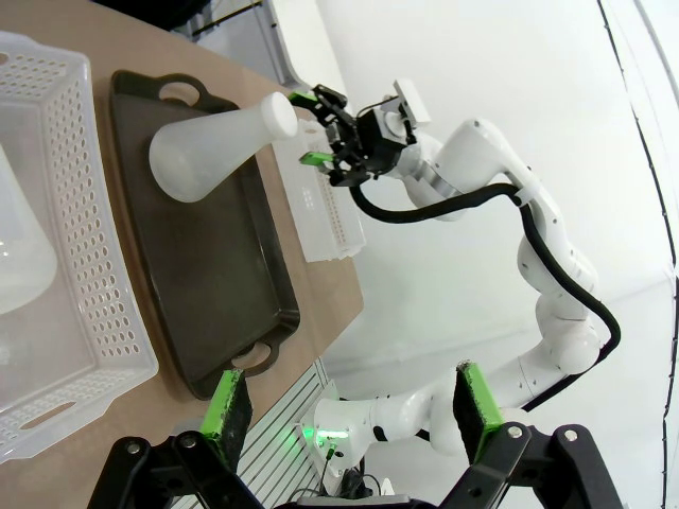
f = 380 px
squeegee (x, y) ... no squeegee visible
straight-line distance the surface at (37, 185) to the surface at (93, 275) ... 0.103 meters
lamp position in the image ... not in view
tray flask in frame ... Y
